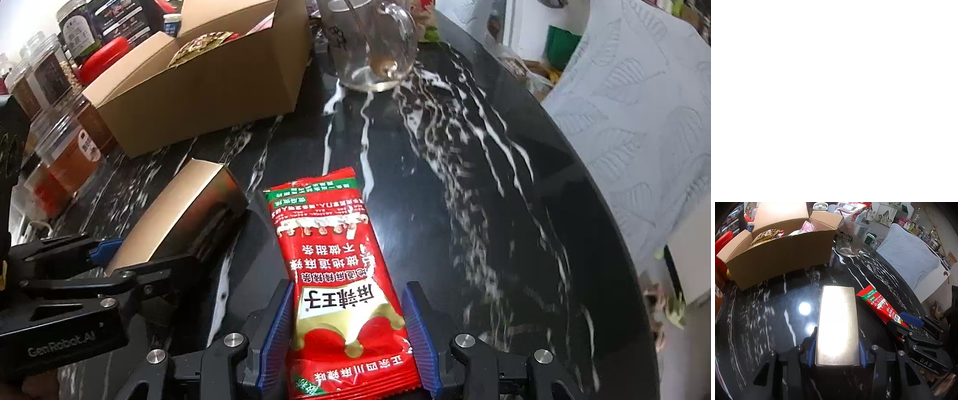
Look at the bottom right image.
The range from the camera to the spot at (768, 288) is 149 millimeters.
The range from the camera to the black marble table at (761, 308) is 125 millimeters.
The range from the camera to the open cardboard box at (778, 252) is 121 millimeters.
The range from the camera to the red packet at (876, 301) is 153 millimeters.
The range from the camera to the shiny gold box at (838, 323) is 98 millimeters.
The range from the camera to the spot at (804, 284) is 167 millimeters.
